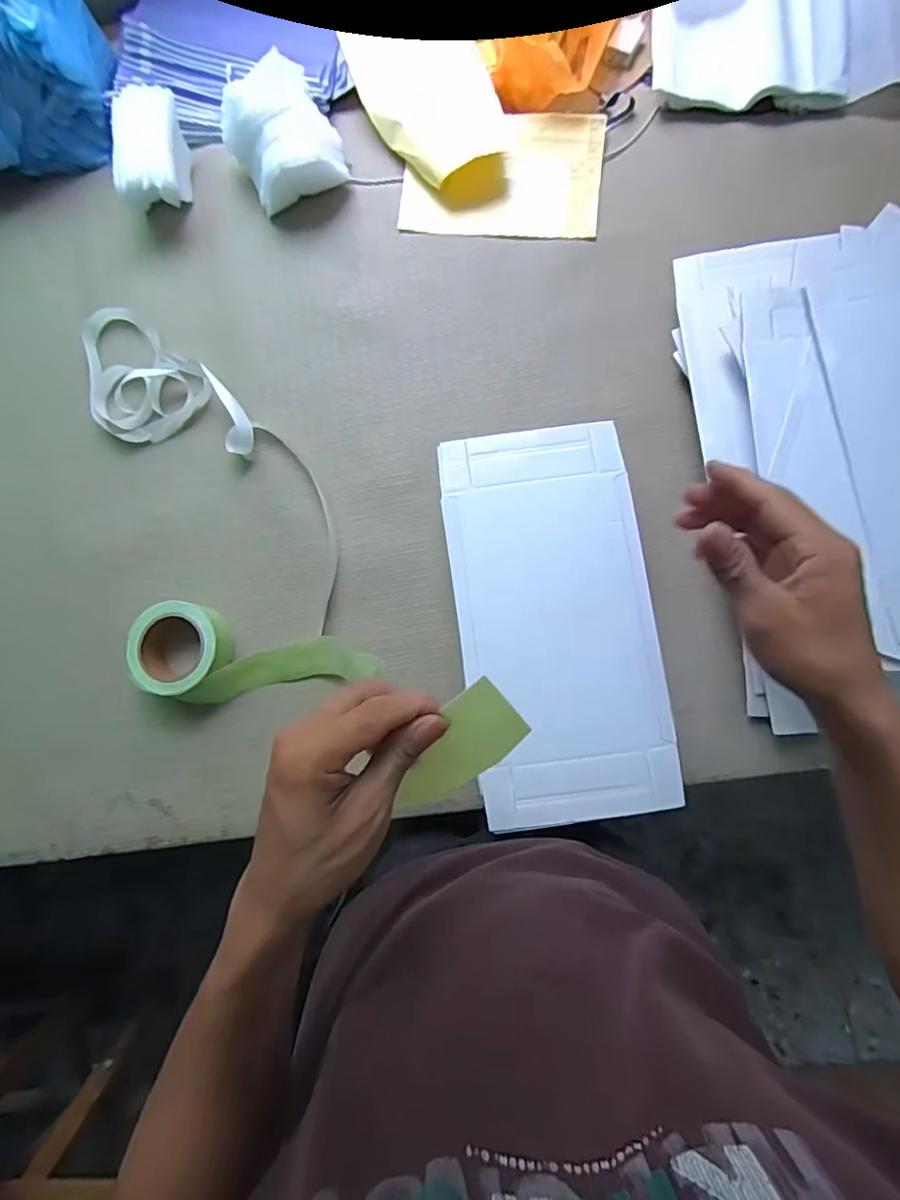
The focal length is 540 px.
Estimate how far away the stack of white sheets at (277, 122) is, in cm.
71.8
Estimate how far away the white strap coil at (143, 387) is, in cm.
72.1
